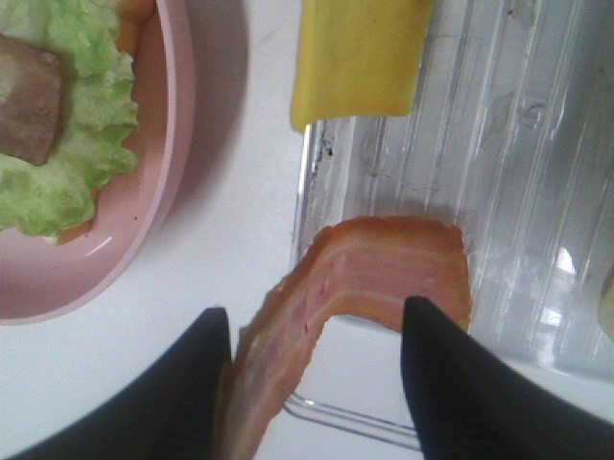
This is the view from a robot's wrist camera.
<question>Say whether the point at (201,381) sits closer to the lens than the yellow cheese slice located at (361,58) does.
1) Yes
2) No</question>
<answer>1) Yes</answer>
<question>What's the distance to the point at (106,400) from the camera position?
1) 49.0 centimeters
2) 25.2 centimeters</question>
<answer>2) 25.2 centimeters</answer>
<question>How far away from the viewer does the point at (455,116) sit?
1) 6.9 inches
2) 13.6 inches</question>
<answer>1) 6.9 inches</answer>
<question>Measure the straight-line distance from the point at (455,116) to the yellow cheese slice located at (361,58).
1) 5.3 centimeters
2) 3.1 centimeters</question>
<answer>1) 5.3 centimeters</answer>
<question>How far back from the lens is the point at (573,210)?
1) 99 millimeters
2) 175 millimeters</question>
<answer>2) 175 millimeters</answer>
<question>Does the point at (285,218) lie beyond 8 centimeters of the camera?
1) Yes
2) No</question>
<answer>1) Yes</answer>
